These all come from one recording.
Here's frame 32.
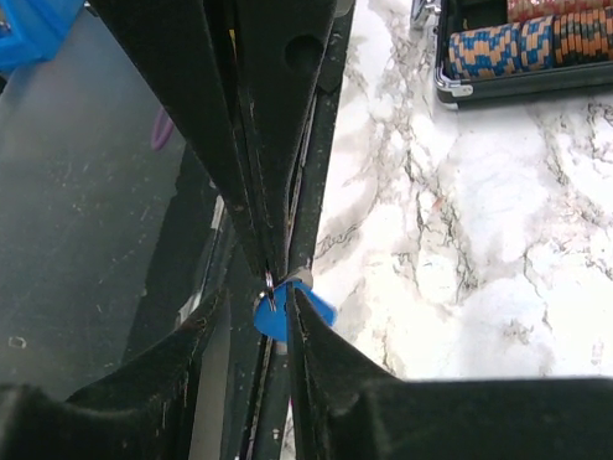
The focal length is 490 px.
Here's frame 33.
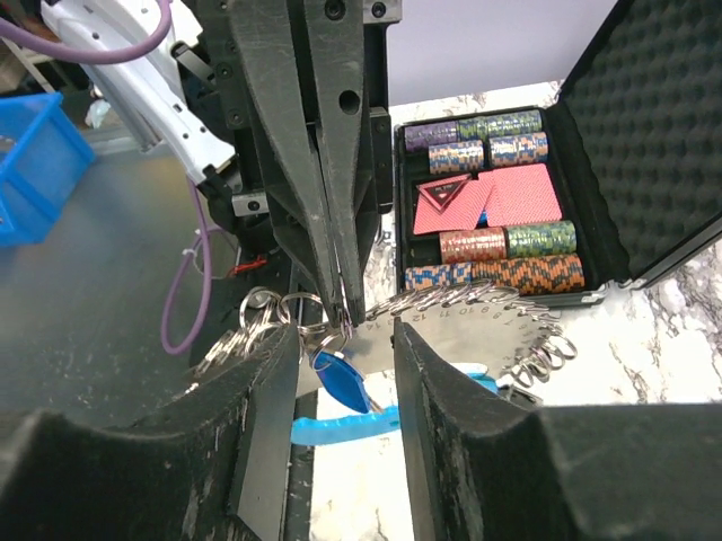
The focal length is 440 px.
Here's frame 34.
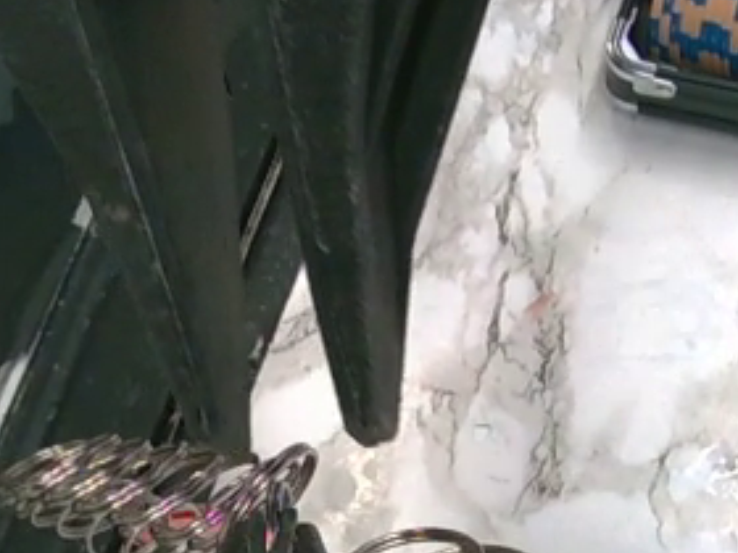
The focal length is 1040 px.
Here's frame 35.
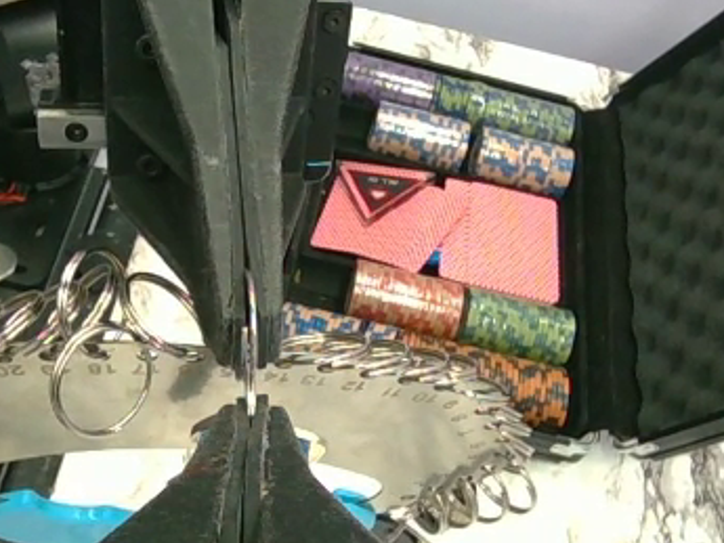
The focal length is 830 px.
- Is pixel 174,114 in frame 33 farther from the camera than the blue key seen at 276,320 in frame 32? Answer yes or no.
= Yes
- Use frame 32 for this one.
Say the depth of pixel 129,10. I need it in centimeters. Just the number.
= 8.0
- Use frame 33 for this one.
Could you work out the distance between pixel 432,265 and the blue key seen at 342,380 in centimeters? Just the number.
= 34.1
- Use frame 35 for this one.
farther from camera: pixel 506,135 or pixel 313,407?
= pixel 506,135
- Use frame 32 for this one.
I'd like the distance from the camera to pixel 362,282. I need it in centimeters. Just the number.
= 35.3
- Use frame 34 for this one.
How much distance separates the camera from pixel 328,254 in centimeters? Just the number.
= 11.9
